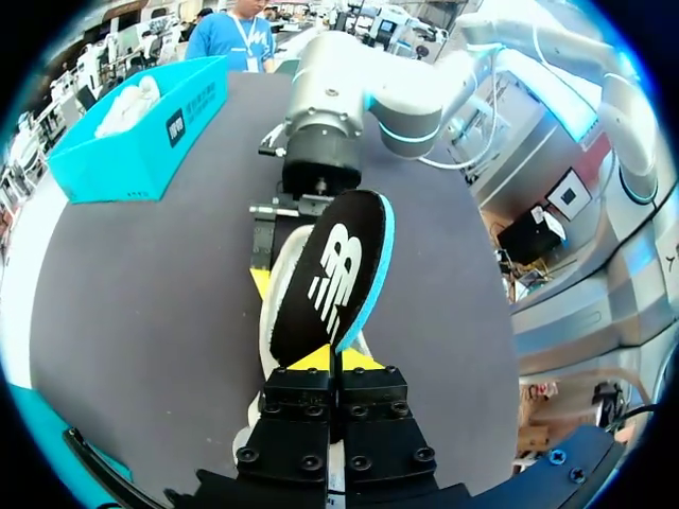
Query: Is the spot at pixel [198, 105] less than 4.9in out from the lens? Write 1 for yes and 0 for no.
Result: 0
Query: Where along the depth axis is the spot at pixel [383, 346], counting from the camera?
Result: around 10.2in
Query: Which is at less depth: the spot at pixel [439, 175] or the spot at pixel [467, 314]?
Result: the spot at pixel [467, 314]
